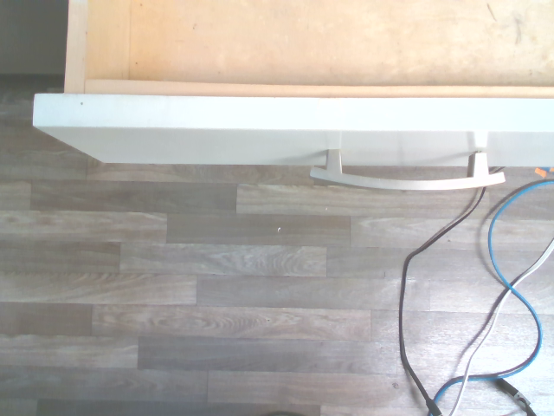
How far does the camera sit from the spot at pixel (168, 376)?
Around 111.5 cm
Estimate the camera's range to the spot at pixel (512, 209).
Around 113.2 cm
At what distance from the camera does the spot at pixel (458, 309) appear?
Around 111.6 cm
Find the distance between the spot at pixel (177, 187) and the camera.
Around 114.5 cm
